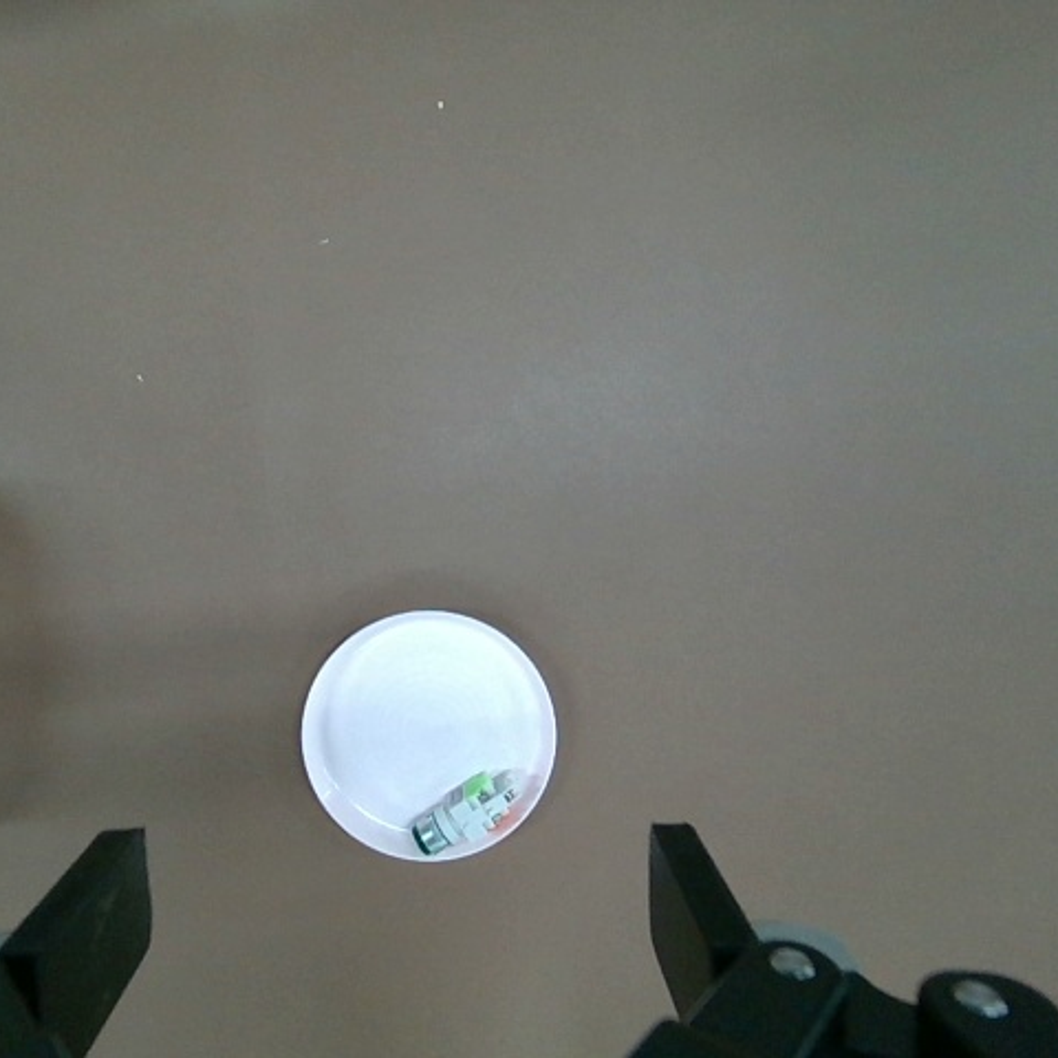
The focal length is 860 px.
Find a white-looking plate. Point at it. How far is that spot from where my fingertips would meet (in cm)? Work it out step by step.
Where the fingertips would meet: at (398, 843), depth ~ 16.4 cm
White-looking plate: at (428, 699), depth ~ 63.1 cm
Ahead = object depth - fingertip depth = 63.1 - 16.4 = 46.7 cm
Right of the fingertips ~ -0.8 cm
Down from the fingertips ~ 6.4 cm
Distance = sqrt(ahead**2 + right**2 + down**2) = sqrt(46.7**2 + (-0.8)**2 + 6.4**2) = 47.1 cm
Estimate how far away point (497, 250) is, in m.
0.62
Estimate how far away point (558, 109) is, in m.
0.61
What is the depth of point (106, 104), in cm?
61.2
